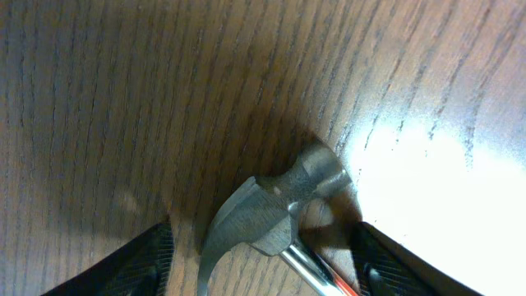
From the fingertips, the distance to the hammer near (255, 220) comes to 23 mm.
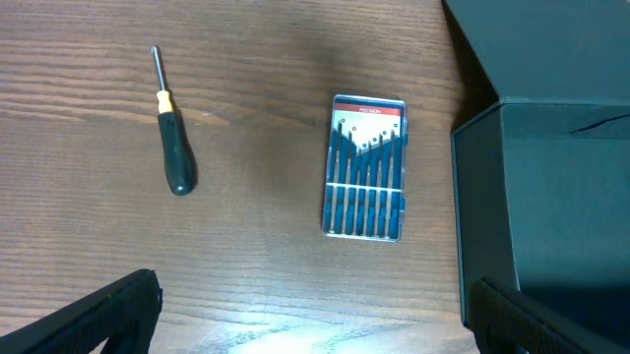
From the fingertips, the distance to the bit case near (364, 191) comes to 201 mm.
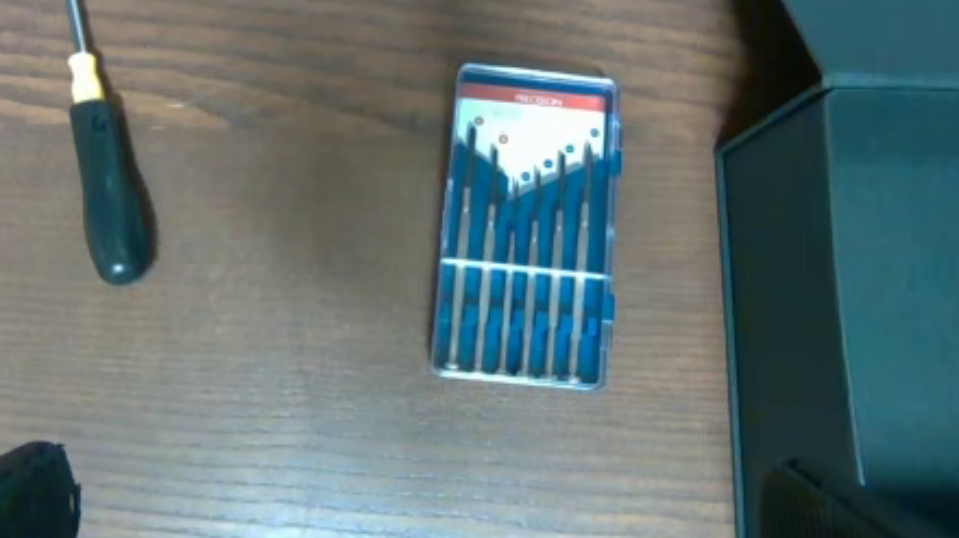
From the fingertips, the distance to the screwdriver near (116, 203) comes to 225 mm.
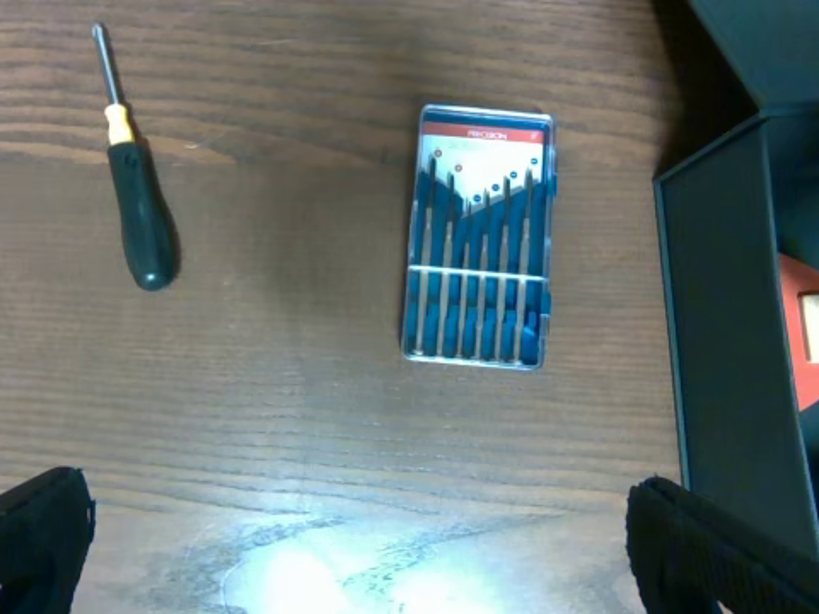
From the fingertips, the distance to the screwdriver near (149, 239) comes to 216 mm.
